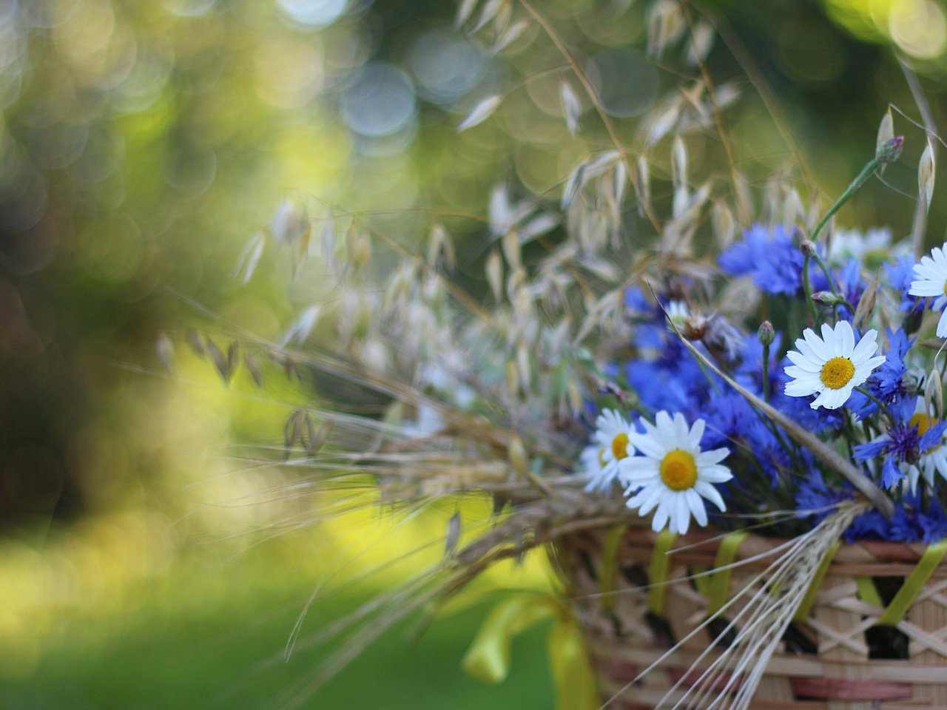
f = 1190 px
<question>distance camera the blue cornflower at (766,259)
(Unit: m) Round it.</question>
<answer>0.46</answer>
<question>Depth reading at the point at (915,492) (m)? Round it.</question>
<answer>0.42</answer>
<question>Can you tell how far the point at (693,399) is from the camera (m)? Round it.</question>
<answer>0.46</answer>
<question>Where along the depth axis is the point at (655,458), counting from the camera (m)? Round it.</question>
<answer>0.43</answer>
<question>Let me know whether the point at (889,569) is farther from the camera than 0.9 m. Answer yes or no.</question>
<answer>No.</answer>
<question>Tell me the distance between the point at (915,492) and the blue cornflower at (766,259). (Unit: m) Round it.</question>
<answer>0.10</answer>
